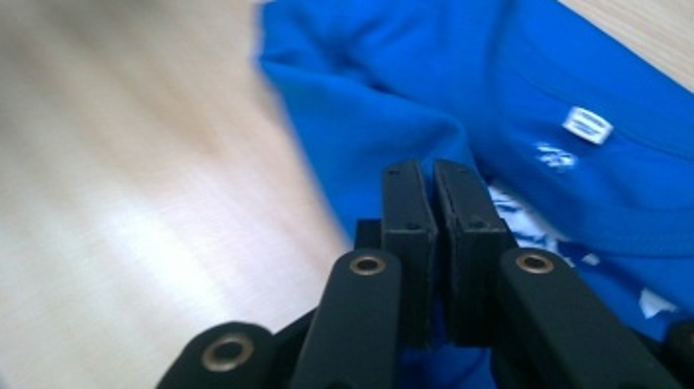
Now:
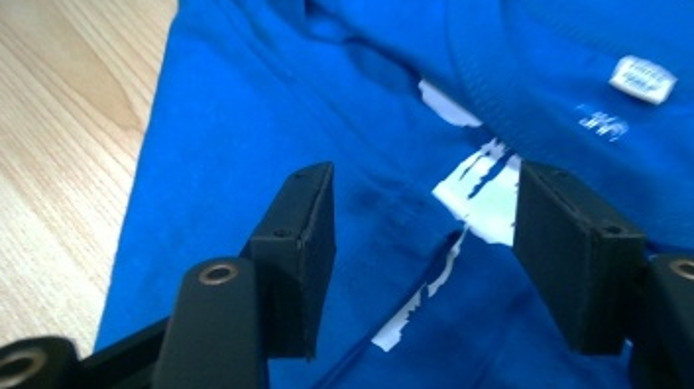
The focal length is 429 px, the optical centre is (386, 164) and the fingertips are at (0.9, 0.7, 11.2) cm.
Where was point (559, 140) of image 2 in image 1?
[522, 170]
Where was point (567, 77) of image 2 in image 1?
[531, 121]
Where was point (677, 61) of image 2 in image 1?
[617, 110]
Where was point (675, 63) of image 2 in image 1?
[615, 112]
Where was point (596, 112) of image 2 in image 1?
[551, 149]
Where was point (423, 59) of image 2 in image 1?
[431, 104]
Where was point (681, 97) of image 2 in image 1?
[617, 139]
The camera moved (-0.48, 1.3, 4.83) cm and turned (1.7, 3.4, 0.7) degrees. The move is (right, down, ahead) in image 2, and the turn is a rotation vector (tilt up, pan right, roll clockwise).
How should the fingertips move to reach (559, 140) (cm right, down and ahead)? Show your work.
Same point in image 1: (522, 170)
Lens distortion: small
With the camera's turn undone = (522, 170) rotated by (-1.7, -3.4, -0.7) degrees = (495, 181)
Disparity in x = 495 - 559 = -64 px
Pixels from centre = 495 - 386 = 109 px
Depth = (focal length × move right - pixels from centre × move ahead) / disparity = (429 × (-0.48) - 109 × 4.83) / (-64) = (-205.92 - 526.47) / (-64) = -732.39 / (-64) = 11.4 cm
Right of the camera = (x - centre x) × depth / focal length = (559 - 386) × 11.4 / 429 = 4.6 cm
Down from the camera = (y - centre y) × depth / focal length = (140 - 164) × 11.4 / 429 = -0.6 cm
Offset = (right, down, depth) - fingertips = (4.6, -0.6, 11.4) - (0.9, 0.7, 11.2) = (3.7, -1.3, 0.2) cm
Between the fingers? maybe
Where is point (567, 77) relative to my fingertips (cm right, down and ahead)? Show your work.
Same point in image 1: (531, 121)
Lens distortion: small
With the camera's turn undone = (531, 121) rotated by (-1.7, -3.4, -0.7) degrees = (502, 133)
Disparity in x = 502 - 567 = -65 px
Pixels from centre = 502 - 386 = 116 px
Depth = (focal length × move right - pixels from centre × move ahead) / disparity = (429 × (-0.48) - 116 × 4.83) / (-65) = (-205.92 - 560.28) / (-65) = -766.2 / (-65) = 11.8 cm
Right of the camera = (x - centre x) × depth / focal length = (567 - 386) × 11.8 / 429 = 5.0 cm
Down from the camera = (y - centre y) × depth / focal length = (77 - 164) × 11.8 / 429 = -2.4 cm
Offset = (right, down, depth) - fingertips = (5.0, -2.4, 11.8) - (0.9, 0.7, 11.2) = (4.1, -3.1, 0.6) cm
Between the fingers? no
